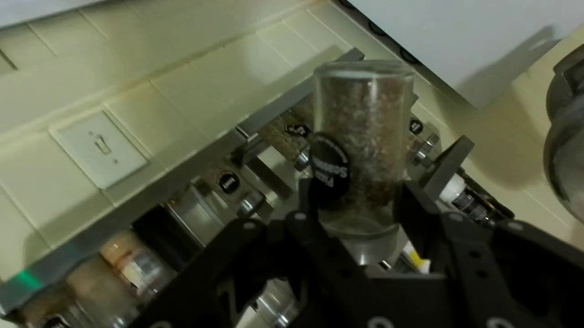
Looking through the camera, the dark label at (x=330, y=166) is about 141 millimetres away.
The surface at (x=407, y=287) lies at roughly 92 millimetres from the camera.
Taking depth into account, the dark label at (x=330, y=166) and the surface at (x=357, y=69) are 41 millimetres apart.
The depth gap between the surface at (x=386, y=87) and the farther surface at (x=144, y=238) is 256 millimetres.
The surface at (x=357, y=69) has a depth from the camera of 127 millimetres.
